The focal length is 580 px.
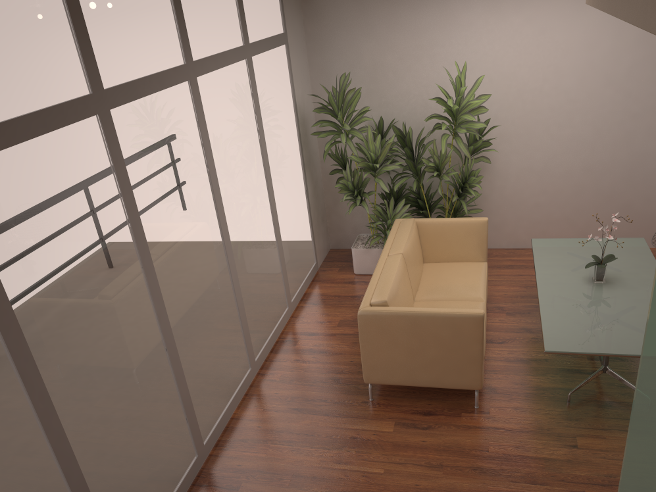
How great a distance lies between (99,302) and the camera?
2.91 m

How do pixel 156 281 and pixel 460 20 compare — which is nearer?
pixel 156 281

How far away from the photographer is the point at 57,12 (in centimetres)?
271

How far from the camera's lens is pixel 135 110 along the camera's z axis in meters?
3.27

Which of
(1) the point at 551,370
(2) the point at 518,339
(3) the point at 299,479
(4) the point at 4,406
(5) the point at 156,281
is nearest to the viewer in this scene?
(4) the point at 4,406

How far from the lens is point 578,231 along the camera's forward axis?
6.32 metres

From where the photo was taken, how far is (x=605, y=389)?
419 cm

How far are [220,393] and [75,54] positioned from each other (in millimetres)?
2442

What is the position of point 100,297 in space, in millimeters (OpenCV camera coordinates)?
(-1153, 261, 2915)

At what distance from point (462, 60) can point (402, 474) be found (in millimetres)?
4107

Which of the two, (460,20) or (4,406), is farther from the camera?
(460,20)

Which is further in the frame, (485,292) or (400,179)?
(400,179)

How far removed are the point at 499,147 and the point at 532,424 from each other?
3204mm

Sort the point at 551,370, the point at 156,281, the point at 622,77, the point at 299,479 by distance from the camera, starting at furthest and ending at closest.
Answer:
the point at 622,77
the point at 551,370
the point at 299,479
the point at 156,281

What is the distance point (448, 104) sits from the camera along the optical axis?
17.3 ft

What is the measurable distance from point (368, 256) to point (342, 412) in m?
2.33

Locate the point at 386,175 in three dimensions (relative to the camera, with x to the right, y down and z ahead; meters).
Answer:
(0.65, -0.78, 6.60)

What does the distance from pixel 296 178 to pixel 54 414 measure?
3751 mm

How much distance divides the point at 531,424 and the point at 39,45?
11.9 feet

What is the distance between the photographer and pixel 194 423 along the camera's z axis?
149 inches

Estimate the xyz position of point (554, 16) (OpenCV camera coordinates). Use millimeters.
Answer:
(2087, -2101, 5601)

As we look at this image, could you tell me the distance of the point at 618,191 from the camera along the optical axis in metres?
6.06

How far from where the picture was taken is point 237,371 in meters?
4.47
